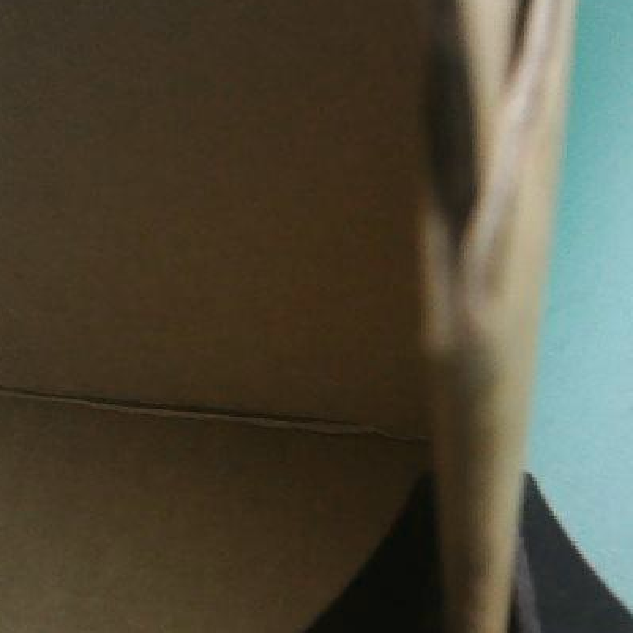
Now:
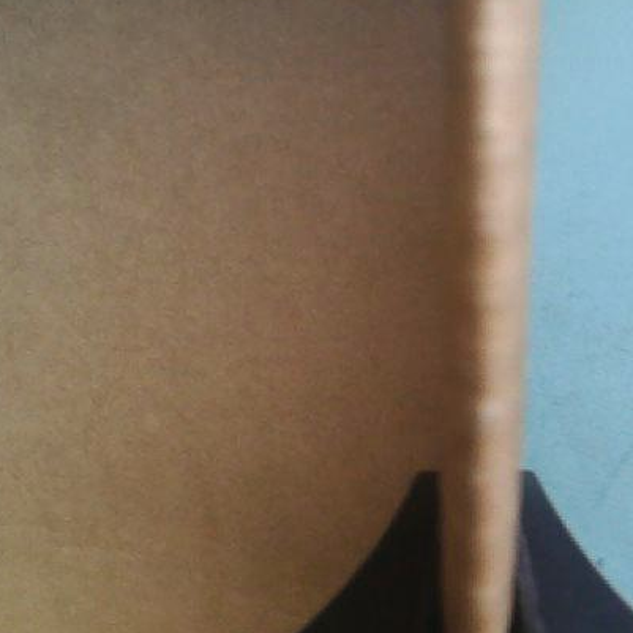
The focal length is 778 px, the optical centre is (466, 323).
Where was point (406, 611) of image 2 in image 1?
on the gripper
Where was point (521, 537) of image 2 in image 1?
on the gripper
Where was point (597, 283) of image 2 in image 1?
out of view
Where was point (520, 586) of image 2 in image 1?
on the gripper
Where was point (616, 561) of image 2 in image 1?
out of view
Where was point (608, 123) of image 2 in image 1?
out of view
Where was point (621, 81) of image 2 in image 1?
out of view
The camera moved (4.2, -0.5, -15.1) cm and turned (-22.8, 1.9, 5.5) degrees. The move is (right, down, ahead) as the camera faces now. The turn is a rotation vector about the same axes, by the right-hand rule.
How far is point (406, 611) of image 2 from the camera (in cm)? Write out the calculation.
Same point in image 1: it moves with the camera, so can't triangulate
Estimated depth ~ 8.0 cm
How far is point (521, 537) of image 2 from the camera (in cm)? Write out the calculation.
Same point in image 1: it moves with the camera, so can't triangulate
Estimated depth ~ 9.7 cm
